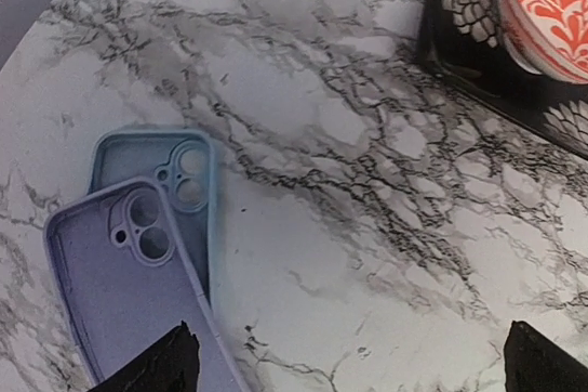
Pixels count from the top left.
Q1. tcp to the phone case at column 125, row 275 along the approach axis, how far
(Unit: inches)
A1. About 2.1 inches.

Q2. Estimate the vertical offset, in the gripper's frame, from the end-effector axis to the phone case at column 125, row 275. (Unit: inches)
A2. Move the gripper 1.1 inches down.

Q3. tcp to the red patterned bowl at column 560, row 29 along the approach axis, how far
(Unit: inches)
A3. About 8.7 inches.

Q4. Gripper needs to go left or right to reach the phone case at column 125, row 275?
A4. Left, judging by the image.

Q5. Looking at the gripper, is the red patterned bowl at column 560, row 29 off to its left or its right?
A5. Easy: right.

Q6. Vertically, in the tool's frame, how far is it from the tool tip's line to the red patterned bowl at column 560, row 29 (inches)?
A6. 3.1 inches up relative to the gripper axis.

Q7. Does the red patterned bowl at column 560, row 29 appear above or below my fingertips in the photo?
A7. In the photo, the red patterned bowl at column 560, row 29 is above the fingertips.

